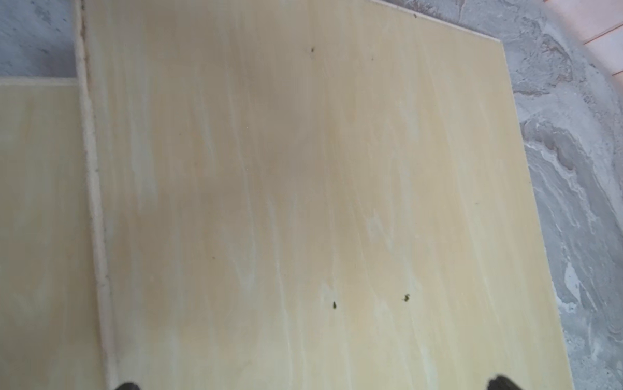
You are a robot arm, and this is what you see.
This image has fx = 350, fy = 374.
Q: how far is pixel (116,177) from pixel (480,382) in real life
Roughly is fine. Tell me briefly.
A: Between pixel (480,382) and pixel (116,177), the distance is 0.22 meters.
Q: which one closer to camera, pixel (353,386) or pixel (595,362)? Use a full sentence.
A: In the depth comparison of pixel (353,386) and pixel (595,362), the closer one is pixel (353,386).
Q: How much distance separates the camera from pixel (116,177)? Roughly is fine. Tell me briefly.
A: Pixel (116,177) appears at a camera distance of 0.13 meters.
Q: distance camera pixel (592,244)
Roughly is fine. Use a full sentence.
A: The distance from the camera to pixel (592,244) comes out to 0.33 meters.
Q: Measure how far pixel (160,22) and pixel (592,244) are from each other. Roughly is fine. Tell me briefly.
A: As the crow flies, pixel (160,22) to pixel (592,244) is 0.39 meters.
